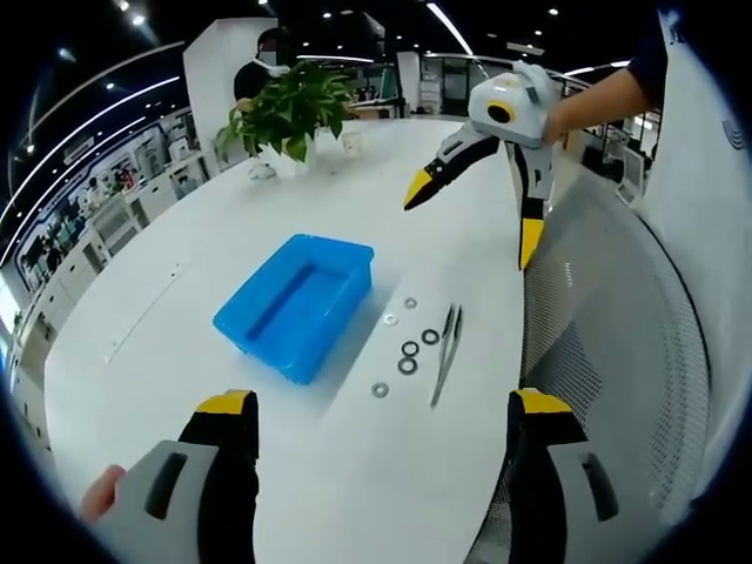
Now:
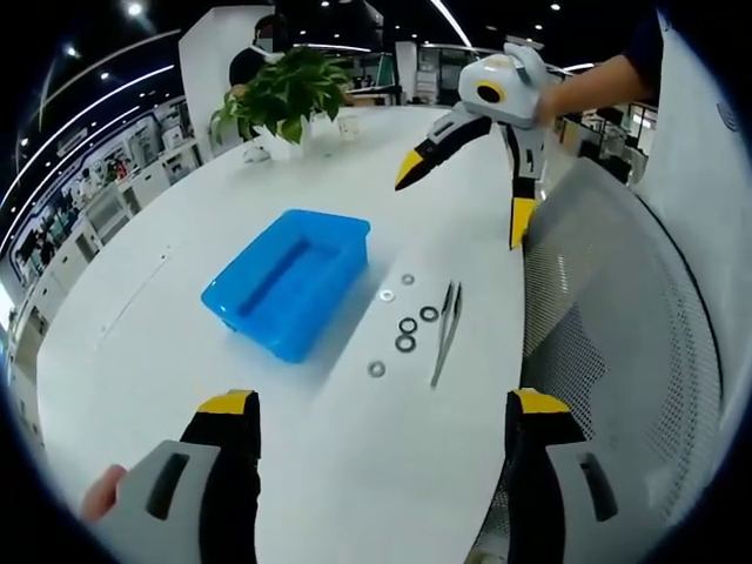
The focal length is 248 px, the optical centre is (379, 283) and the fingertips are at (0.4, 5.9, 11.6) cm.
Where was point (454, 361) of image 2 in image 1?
[454, 381]
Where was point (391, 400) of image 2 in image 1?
[394, 418]
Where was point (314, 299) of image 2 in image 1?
[321, 323]
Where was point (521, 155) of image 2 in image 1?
[529, 175]
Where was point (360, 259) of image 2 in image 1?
[364, 283]
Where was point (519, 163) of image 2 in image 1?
[528, 184]
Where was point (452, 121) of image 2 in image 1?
[461, 140]
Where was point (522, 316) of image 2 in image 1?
[521, 333]
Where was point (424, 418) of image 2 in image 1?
[424, 435]
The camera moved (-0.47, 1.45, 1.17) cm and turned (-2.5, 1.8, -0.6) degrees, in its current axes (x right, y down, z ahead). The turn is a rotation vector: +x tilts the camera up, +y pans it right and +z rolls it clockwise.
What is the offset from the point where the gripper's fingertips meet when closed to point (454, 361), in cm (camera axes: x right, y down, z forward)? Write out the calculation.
Match in image 1: (454, 381)
Lens distortion: too large to triangulate
Estimated depth ≈ 20.8 cm
Right of the camera ≈ 6.8 cm
Down from the camera ≈ 7.1 cm
From the fingertips = (right, down, depth) − fingertips = (6.8, 7.1, 20.8) − (0.4, 5.9, 11.6) = (6.4, 1.2, 9.2) cm
Is that point where the fingertips would close? no
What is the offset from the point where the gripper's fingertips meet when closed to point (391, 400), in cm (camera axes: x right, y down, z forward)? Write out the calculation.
Match in image 1: (394, 418)
Lens distortion: too large to triangulate
Estimated depth ≈ 18.8 cm
Right of the camera ≈ 1.1 cm
Down from the camera ≈ 9.7 cm
From the fingertips = (right, down, depth) − fingertips = (1.1, 9.7, 18.8) − (0.4, 5.9, 11.6) = (0.7, 3.8, 7.2) cm
Is that point where the fingertips would close? no
